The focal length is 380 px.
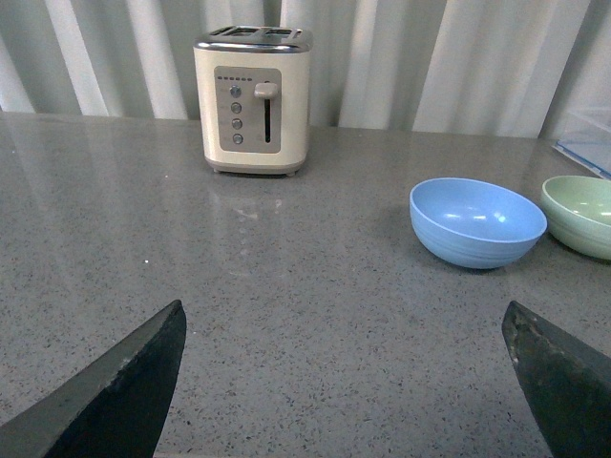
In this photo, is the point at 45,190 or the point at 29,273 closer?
the point at 29,273

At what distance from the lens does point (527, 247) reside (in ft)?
1.148

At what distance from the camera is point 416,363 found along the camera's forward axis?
28.9 centimetres

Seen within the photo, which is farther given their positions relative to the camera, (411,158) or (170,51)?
(170,51)

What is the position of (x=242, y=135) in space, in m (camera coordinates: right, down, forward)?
(-0.084, -0.133, 0.515)

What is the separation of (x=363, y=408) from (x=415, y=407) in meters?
0.036

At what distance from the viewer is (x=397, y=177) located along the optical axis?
58.5 cm

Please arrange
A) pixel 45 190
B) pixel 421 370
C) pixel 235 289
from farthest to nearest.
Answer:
pixel 45 190
pixel 235 289
pixel 421 370

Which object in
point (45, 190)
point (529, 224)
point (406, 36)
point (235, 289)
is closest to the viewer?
point (235, 289)

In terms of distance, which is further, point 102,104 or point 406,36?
point 102,104

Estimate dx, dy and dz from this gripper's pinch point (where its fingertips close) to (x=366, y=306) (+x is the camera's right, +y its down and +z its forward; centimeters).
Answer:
(4.5, 4.3, 23.8)

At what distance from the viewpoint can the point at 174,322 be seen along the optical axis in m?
0.091

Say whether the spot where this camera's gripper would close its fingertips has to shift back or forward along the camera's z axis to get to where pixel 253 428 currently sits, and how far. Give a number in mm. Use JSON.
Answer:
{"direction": "forward", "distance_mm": 139}

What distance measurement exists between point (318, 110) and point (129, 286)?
1.848ft

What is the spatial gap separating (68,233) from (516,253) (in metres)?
0.464

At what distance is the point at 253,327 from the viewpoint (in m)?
0.313

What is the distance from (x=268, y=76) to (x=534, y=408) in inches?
18.19

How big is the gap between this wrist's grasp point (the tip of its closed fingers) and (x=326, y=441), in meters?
0.172

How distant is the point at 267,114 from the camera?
0.499 meters

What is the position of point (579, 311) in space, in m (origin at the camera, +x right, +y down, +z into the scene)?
(0.251, 0.071, 0.346)

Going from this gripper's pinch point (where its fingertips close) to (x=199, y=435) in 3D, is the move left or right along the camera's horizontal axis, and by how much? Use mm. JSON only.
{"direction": "left", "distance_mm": 75}

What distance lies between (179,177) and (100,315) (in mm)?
280

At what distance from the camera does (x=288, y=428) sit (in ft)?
0.792

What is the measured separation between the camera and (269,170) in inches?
21.38

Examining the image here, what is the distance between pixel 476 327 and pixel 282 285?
0.175 meters

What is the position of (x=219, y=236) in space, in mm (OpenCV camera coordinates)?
(-96, 2, 427)

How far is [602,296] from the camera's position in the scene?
36.6cm
